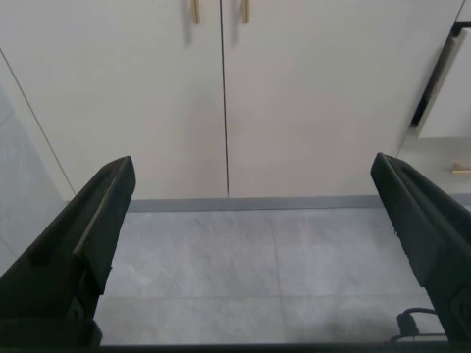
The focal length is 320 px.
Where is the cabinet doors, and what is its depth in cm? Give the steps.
Pixel: (312, 88)
Opposite edges: (226, 98), (418, 98)
Span in the image = 418 - 226 = 192 px
Actual span: about 39.2 cm
Distance from the camera = focal length * actual span / span in the image = 320 * 39.2 / 192 = 65.3 cm
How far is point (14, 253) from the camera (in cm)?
64.5
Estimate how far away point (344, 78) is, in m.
0.617
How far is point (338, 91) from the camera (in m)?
0.637
